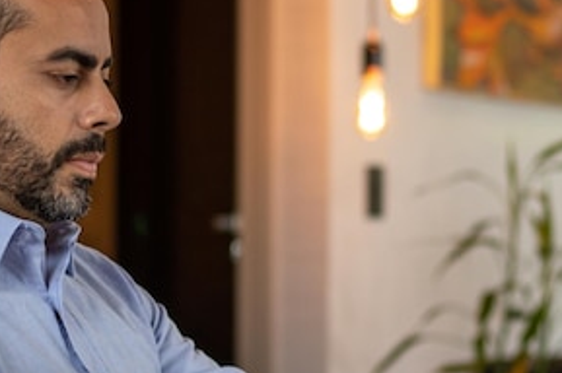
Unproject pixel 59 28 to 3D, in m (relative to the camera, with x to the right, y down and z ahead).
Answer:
(-0.21, -0.15, 1.97)

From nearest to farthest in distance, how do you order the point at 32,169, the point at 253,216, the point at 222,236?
the point at 32,169, the point at 253,216, the point at 222,236

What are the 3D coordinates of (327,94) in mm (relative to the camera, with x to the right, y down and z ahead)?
(122, -242, 5406)

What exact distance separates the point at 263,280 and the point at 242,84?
524 millimetres

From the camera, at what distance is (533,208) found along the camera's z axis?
251 inches

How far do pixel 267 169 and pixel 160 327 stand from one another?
3.16m

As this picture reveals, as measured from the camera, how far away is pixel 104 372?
201 cm

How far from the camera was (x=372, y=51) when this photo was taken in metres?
5.35

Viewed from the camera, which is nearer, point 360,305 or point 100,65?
point 100,65

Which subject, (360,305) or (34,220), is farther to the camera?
(360,305)

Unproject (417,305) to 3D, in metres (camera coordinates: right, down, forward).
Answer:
(0.38, 0.34, 5.82)

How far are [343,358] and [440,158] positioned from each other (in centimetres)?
75

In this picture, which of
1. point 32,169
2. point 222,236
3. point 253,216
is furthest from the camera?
point 222,236

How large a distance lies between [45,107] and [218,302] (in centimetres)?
578

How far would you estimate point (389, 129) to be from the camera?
5.69 meters

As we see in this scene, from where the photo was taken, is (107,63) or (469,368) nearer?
(107,63)

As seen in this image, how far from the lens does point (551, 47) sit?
642 cm

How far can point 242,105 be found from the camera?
546cm

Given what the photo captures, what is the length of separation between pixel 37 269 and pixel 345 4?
141 inches

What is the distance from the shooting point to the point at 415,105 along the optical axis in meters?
5.80

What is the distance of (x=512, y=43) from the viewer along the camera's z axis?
6208 mm

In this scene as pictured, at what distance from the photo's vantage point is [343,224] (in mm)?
5479

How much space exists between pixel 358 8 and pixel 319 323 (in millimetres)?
853
